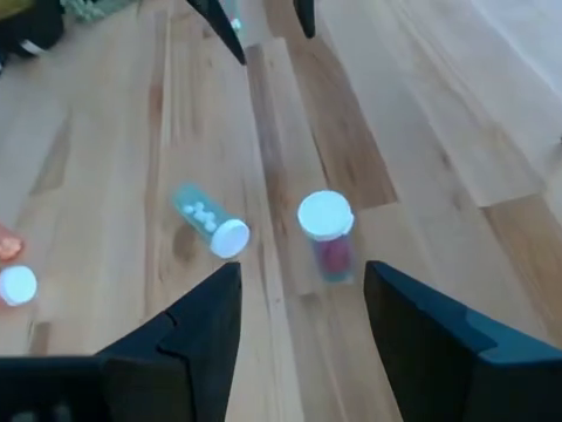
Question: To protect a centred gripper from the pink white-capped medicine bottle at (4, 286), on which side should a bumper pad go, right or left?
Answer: left

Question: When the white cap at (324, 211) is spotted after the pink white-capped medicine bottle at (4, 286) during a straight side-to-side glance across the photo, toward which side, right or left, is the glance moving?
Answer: right

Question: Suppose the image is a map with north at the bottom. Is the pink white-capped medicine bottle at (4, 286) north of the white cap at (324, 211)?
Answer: yes

